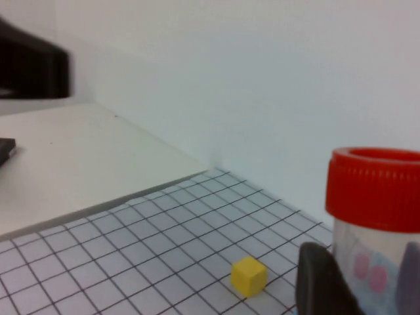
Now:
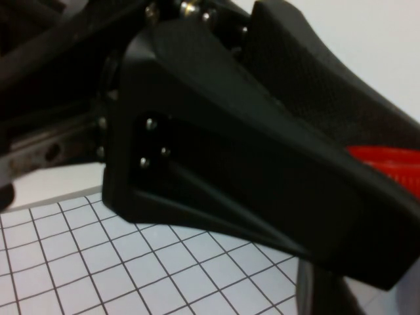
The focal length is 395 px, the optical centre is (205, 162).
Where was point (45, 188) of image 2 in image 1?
out of view
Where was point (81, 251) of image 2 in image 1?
[11, 294]
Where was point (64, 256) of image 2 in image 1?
out of view
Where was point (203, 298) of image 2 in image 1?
out of view
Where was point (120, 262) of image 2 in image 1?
[51, 302]
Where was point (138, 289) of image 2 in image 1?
out of view
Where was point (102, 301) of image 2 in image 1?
out of view
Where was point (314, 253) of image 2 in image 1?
on the gripper
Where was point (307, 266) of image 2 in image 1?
on the gripper
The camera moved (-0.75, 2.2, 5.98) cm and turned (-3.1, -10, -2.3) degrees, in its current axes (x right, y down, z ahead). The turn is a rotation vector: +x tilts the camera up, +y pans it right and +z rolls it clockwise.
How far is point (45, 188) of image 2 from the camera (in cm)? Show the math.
In image 1: out of view, so can't triangulate
Depth ≈ 61.4 cm
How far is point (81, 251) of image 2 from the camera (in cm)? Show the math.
In image 1: (11, 294)
Lens distortion: small
Without the rotation = (11, 294) rotated by (3.1, 10, 2.3) degrees = (89, 257)
Parallax in x = 89 − 81 = 8 px, too small to triangulate
Depth ≈ 49.9 cm
